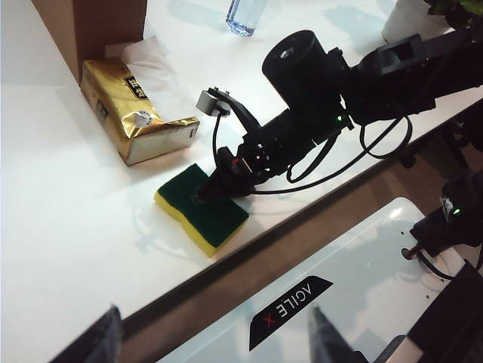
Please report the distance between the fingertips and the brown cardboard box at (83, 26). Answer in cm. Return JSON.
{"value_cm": 43.3}

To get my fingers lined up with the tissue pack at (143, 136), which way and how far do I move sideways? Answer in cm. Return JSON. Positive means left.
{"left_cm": 12.1}

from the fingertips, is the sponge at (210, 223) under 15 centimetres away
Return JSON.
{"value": false}

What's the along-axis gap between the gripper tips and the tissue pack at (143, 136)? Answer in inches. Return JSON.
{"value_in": 12.9}

